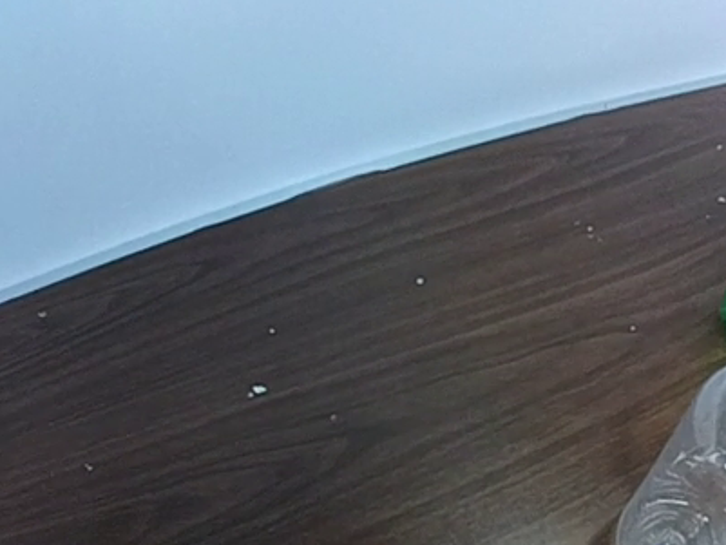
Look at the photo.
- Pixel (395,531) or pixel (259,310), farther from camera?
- Pixel (259,310)
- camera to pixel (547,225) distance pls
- 46.2 cm
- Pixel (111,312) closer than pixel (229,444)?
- No
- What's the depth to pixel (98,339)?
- 43.3 cm
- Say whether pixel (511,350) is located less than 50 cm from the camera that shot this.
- Yes
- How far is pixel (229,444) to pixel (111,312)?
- 16.1 cm
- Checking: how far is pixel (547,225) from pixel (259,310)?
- 23.0 cm
